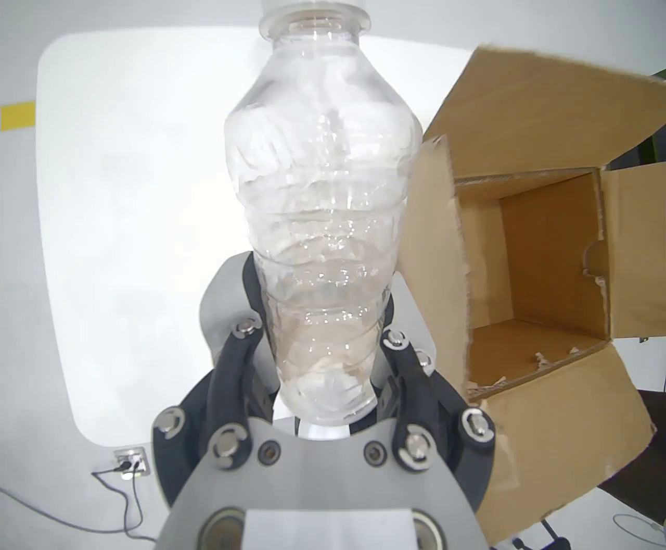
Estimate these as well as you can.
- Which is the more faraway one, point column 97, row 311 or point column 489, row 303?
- point column 489, row 303
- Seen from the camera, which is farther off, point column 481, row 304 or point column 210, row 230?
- point column 481, row 304
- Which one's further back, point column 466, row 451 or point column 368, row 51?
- point column 368, row 51
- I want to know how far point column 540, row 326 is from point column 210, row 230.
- 0.547 m
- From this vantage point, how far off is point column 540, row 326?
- 0.399 m
